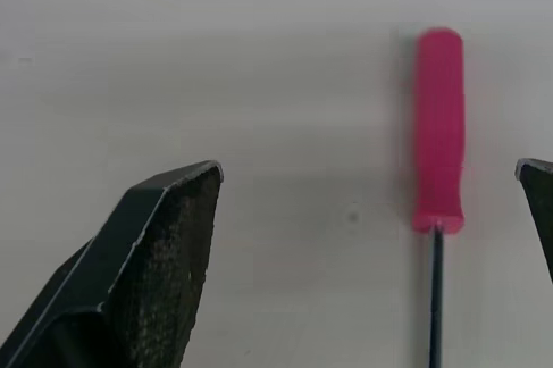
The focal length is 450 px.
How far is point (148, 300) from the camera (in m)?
0.062
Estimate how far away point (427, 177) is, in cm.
16.5
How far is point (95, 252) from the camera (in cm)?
6.0
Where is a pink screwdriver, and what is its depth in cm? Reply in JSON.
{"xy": [441, 68], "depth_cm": 18.6}
